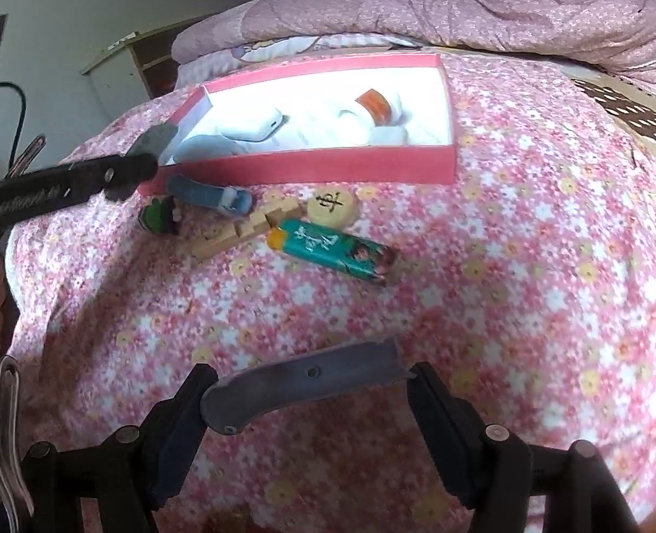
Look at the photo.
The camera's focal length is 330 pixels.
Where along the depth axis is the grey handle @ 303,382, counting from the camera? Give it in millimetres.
about 104 mm
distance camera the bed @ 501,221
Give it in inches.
about 7.1 in
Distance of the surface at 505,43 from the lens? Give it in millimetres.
about 494 mm
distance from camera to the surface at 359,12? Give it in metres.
about 0.609 m
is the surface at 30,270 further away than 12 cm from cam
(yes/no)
yes
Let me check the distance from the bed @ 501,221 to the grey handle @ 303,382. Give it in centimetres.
about 15.2 cm
